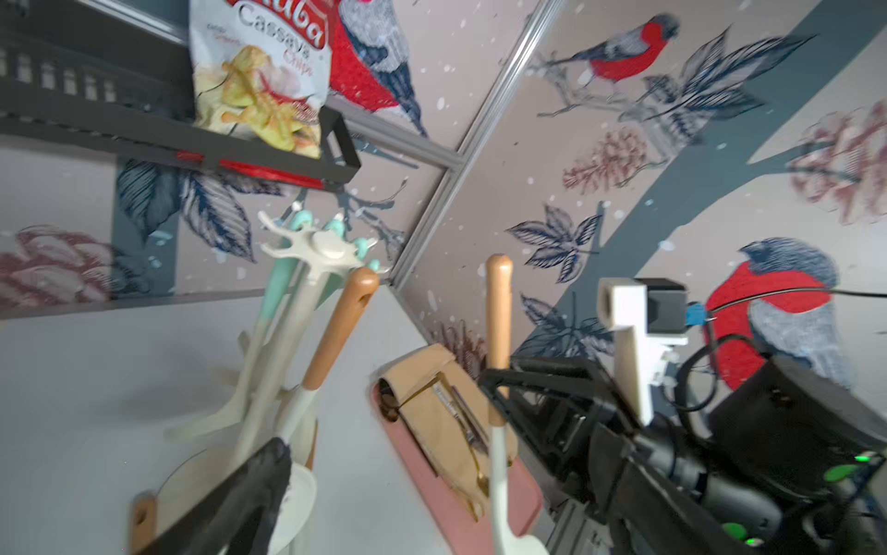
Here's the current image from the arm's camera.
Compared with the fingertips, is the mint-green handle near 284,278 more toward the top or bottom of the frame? The mint-green handle near 284,278 is nearer the top of the frame than the fingertips.
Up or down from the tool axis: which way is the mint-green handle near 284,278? It's down.
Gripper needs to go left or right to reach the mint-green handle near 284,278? The answer is left.
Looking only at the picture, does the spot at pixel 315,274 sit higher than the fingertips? Yes.
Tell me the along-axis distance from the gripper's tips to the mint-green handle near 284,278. That'd be 17.4 centimeters.
